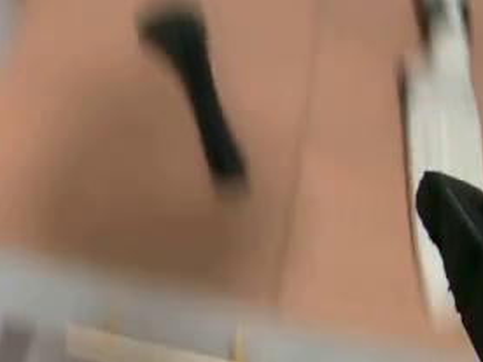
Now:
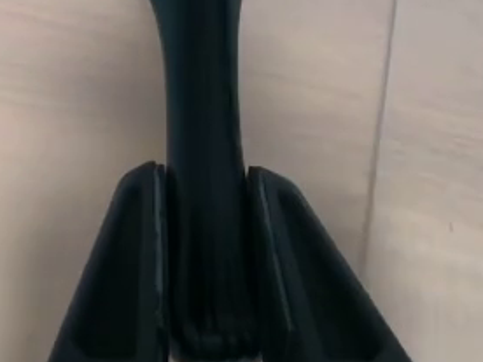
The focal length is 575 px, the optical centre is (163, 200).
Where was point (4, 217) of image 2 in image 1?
[95, 179]
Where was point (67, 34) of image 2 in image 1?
[122, 75]
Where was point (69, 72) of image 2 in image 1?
[125, 98]
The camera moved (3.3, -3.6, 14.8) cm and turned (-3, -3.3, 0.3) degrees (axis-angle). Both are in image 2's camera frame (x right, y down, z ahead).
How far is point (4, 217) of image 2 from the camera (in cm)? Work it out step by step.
Same point in image 1: (95, 179)
Lens distortion: small
With the camera's turn undone = (95, 179) rotated by (3, 3.3, -0.3) degrees = (128, 149)
Shift in x = 128 − 4 = 124 px
Pixels from centre = 128 − 163 = -35 px
Depth = (focal length × move right − pixels from centre × move ahead) ÷ shift = (575 × 3.3 − (-35) × 14.8) ÷ 124 = (1897.5 − (-518)) ÷ 124 = 2415.5 ÷ 124 = 19.5 cm
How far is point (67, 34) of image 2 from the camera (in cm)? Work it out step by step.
Same point in image 1: (122, 75)
Lens distortion: small
With the camera's turn undone = (122, 75) rotated by (3, 3.3, -0.3) degrees = (154, 44)
Shift in x = 154 − 67 = 87 px
Pixels from centre = 154 − 163 = -9 px
Depth = (focal length × move right − pixels from centre × move ahead) ÷ shift = (575 × 3.3 − (-9) × 14.8) ÷ 87 = (1897.5 − (-133.2)) ÷ 87 = 2030.7 ÷ 87 = 23.3 cm
